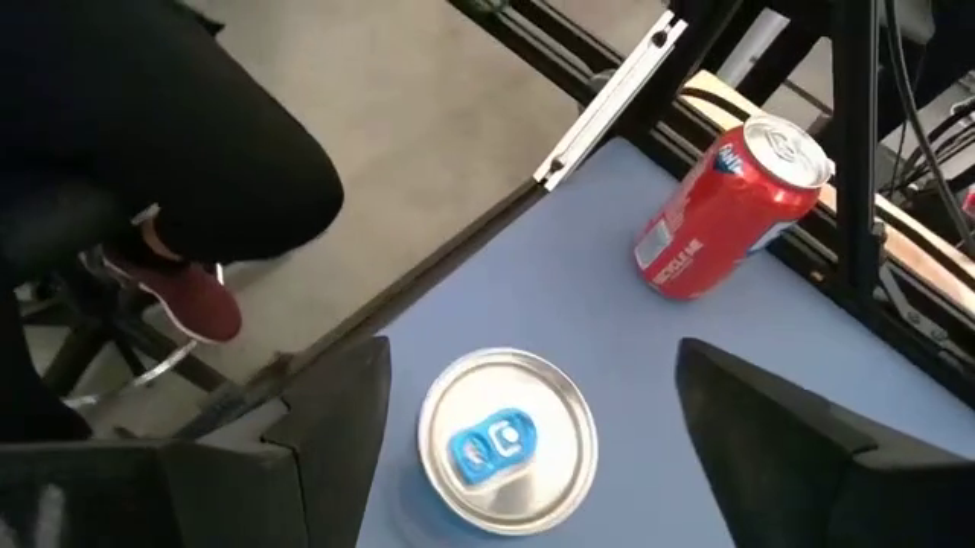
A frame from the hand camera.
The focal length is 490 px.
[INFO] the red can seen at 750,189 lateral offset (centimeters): right by 13.0
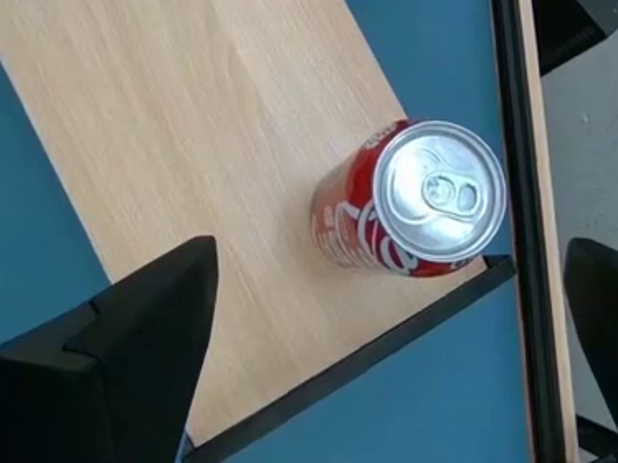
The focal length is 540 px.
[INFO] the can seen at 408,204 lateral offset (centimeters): right by 1.3
